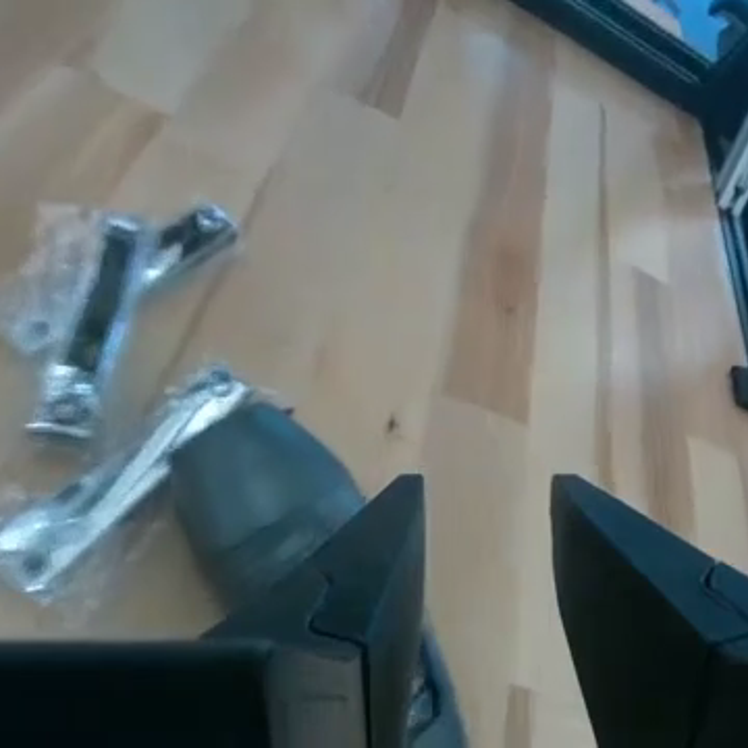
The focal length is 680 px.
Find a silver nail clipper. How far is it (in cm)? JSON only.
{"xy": [42, 541], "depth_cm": 17.1}
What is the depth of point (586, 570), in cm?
8.6
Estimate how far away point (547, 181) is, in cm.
38.2
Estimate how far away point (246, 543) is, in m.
0.157
